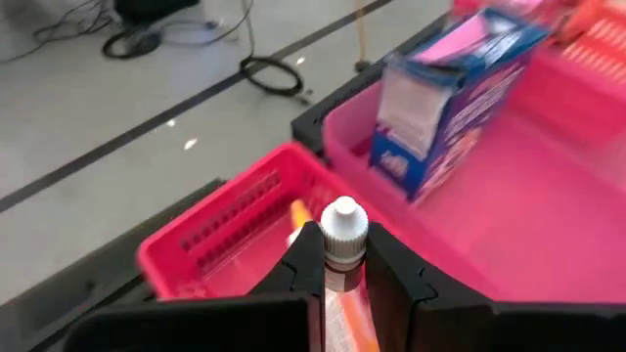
the pink tray located at [509, 215] compared to the surface at [282, 154], nearer: The surface at [282, 154].
the surface at [391, 164] depth (from camera): 0.204 m.
depth at the surface at [528, 30]: 0.152 m.
d(the surface at [391, 164], the pink tray located at [509, 215]): 0.108 m.
camera range to the surface at [17, 259]: 1.107 m.
lens-to-surface at [459, 219] distance: 0.235 m.
